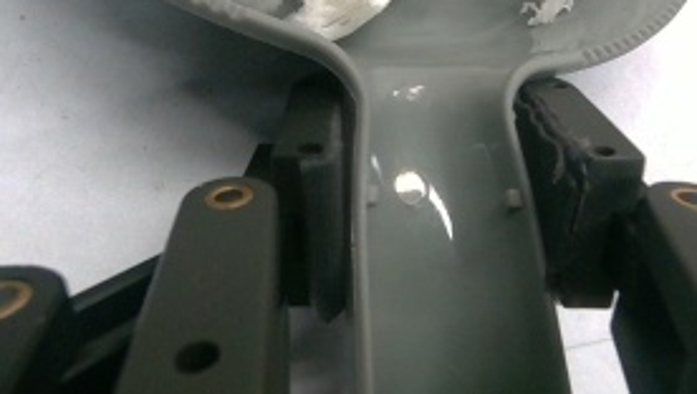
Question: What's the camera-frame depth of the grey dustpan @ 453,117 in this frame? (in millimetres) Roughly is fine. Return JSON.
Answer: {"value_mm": 91}

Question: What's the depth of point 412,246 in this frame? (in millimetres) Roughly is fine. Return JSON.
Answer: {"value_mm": 81}

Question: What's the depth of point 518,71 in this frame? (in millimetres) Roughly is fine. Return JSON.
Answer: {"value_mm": 92}

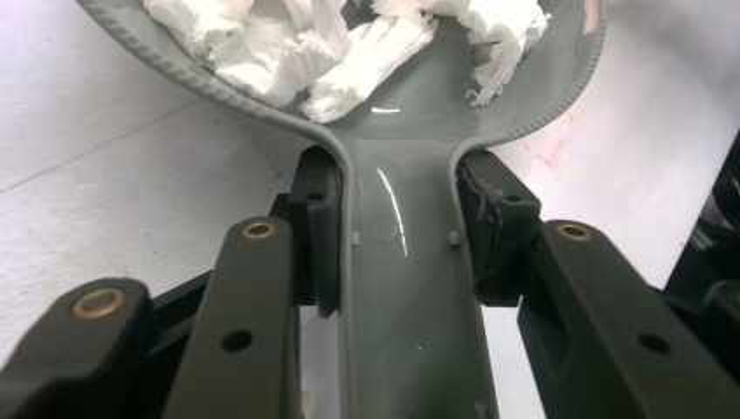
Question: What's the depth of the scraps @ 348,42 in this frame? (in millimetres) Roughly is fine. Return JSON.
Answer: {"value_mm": 108}

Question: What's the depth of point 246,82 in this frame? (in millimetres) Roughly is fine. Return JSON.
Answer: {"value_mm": 94}

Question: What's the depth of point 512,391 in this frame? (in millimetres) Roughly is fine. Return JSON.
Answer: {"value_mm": 139}

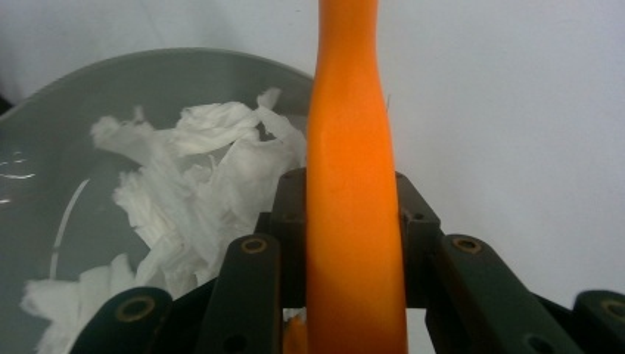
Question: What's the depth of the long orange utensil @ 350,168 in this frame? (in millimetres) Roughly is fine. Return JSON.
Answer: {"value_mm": 81}

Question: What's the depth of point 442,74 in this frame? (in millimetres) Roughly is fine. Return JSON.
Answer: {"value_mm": 180}

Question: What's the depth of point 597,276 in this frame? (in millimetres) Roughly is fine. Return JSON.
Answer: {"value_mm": 142}

